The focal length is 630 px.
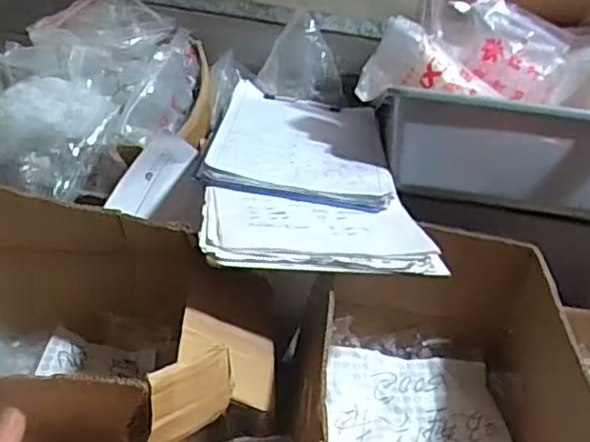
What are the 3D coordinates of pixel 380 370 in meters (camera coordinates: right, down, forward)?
(0.097, 0.170, 0.719)

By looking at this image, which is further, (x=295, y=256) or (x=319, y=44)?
(x=319, y=44)

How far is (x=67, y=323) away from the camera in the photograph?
728 millimetres

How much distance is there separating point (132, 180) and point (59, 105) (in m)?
0.15

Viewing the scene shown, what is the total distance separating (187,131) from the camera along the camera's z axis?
2.628 ft

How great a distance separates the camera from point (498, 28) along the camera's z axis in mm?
780

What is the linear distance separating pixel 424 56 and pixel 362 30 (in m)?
0.21

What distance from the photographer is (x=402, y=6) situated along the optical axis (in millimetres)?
900

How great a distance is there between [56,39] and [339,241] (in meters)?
0.51

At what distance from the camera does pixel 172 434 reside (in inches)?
16.53

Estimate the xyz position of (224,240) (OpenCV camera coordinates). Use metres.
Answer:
(-0.065, 0.018, 0.571)

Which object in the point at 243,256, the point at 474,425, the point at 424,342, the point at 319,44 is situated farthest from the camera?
the point at 319,44

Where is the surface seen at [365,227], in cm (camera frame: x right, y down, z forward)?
(7.2, 0.6, 64.5)

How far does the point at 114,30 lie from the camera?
0.88 meters

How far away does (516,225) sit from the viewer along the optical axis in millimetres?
768

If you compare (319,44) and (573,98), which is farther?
(319,44)

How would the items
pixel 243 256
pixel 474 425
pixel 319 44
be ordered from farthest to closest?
pixel 319 44 > pixel 474 425 > pixel 243 256

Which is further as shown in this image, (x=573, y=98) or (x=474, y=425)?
(x=573, y=98)

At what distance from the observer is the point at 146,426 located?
15.93 inches

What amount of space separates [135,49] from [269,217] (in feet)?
1.28

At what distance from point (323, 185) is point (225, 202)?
0.375ft

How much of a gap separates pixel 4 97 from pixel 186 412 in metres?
0.56

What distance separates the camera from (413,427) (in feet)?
2.20
